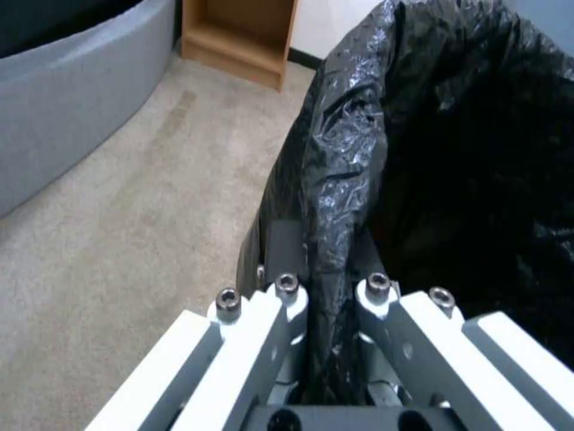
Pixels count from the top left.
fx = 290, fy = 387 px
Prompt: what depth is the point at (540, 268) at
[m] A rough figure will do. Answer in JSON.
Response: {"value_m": 0.21}

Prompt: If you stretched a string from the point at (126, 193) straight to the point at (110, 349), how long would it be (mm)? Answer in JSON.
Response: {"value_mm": 280}

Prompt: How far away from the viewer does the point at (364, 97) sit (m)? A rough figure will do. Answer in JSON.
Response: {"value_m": 0.12}

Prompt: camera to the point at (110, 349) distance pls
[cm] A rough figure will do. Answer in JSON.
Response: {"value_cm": 43}

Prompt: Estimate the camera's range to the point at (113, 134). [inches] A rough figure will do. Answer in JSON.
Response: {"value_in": 29}

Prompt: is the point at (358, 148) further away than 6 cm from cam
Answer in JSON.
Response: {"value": true}

